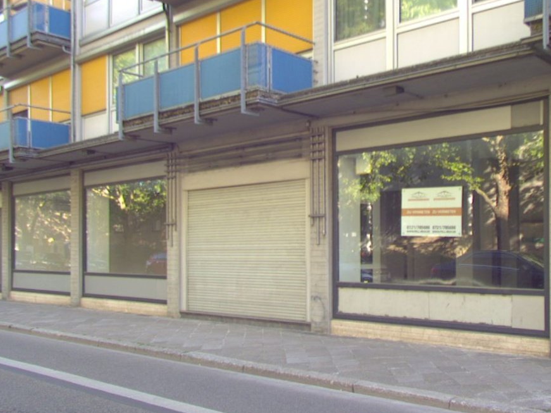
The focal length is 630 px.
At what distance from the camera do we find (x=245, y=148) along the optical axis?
11.9 metres

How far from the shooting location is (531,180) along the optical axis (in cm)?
1645

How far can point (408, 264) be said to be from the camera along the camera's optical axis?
66.6 feet

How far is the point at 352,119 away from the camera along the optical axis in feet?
33.2

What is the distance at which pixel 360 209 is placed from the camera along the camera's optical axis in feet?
35.9

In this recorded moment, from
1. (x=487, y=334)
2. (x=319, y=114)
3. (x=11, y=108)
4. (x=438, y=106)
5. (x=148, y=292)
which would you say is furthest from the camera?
(x=11, y=108)

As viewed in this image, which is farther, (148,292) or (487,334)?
(148,292)

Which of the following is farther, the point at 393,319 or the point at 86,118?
the point at 86,118

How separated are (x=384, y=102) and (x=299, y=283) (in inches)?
131

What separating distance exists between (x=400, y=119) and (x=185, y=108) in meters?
3.70

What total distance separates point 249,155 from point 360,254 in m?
2.78

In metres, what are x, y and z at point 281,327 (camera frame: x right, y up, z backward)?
(0.12, -2.09, -11.09)

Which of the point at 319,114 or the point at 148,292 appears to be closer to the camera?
the point at 319,114

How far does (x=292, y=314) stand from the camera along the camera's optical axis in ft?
36.0

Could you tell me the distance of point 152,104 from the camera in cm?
1153

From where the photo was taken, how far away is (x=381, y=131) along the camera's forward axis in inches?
387

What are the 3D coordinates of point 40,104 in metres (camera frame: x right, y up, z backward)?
(-6.38, 2.70, -17.66)

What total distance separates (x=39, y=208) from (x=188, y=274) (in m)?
8.43

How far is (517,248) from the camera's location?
15.9 metres

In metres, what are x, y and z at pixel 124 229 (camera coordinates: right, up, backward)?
(-5.06, -0.79, -21.53)

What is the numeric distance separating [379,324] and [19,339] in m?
6.86

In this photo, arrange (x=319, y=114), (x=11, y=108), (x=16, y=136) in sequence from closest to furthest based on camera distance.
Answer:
(x=319, y=114) → (x=16, y=136) → (x=11, y=108)

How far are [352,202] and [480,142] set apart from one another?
2.45 meters
